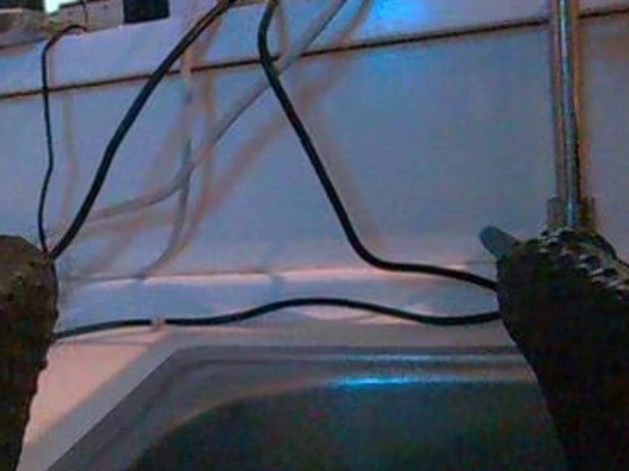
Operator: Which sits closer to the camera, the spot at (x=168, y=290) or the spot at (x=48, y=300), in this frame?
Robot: The spot at (x=48, y=300).
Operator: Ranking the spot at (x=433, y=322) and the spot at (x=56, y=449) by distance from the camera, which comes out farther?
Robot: The spot at (x=433, y=322).
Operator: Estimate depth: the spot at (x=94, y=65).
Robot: 0.499 m.
